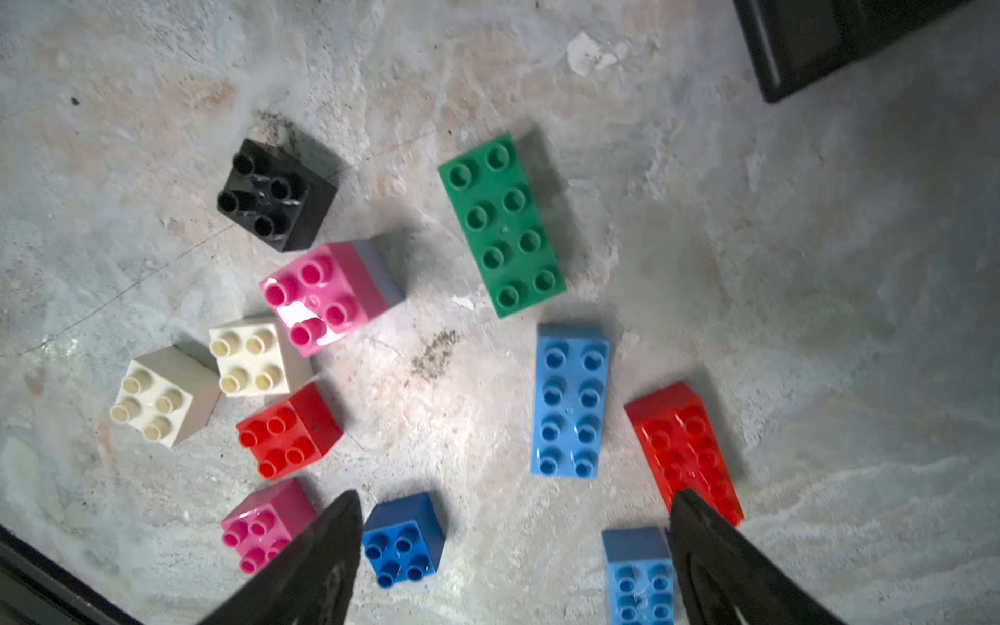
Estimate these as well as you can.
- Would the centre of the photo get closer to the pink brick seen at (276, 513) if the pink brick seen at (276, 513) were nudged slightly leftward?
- no
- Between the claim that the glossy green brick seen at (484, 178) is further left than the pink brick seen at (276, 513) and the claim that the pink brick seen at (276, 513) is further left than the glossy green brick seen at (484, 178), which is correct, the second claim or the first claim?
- the second claim
